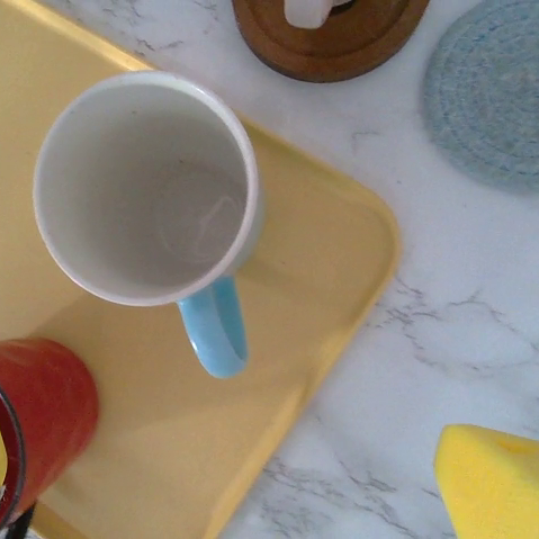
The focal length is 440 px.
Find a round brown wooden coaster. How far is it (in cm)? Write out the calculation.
Location: (364, 33)
Edges: (245, 41), (405, 41)
Span in the image = 405 - 245 = 160 px
Real span ≈ 8.5 cm
Distance from the camera = focal length · real span / span in the image = 440 · 8.5 / 160 = 23.4 cm
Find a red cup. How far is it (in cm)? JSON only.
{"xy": [28, 385], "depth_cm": 20.4}
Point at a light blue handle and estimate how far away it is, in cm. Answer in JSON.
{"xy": [210, 312], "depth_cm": 16.0}
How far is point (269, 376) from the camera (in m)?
0.25
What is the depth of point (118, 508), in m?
0.26
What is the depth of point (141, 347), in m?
0.26
